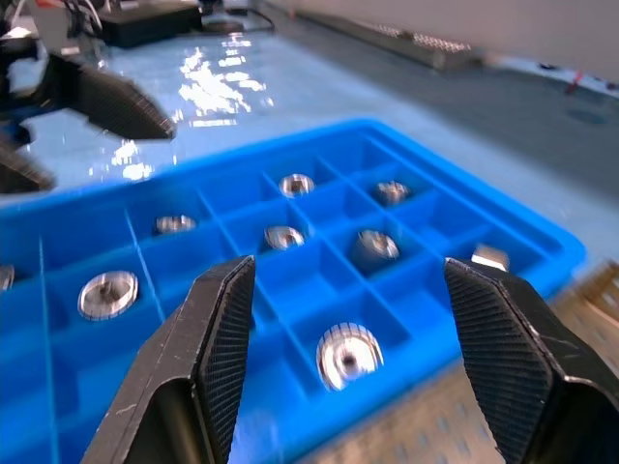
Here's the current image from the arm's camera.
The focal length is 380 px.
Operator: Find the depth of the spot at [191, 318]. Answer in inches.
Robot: Approx. 2.8in.
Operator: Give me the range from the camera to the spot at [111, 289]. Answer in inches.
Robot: Approx. 9.1in.
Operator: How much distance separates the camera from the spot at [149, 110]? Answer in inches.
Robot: Approx. 7.0in.
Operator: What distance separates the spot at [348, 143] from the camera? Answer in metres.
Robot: Approx. 0.341m.
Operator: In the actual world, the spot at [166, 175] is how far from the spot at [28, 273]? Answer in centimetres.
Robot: Approx. 11.0cm.
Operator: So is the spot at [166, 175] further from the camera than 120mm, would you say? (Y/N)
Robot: Y.
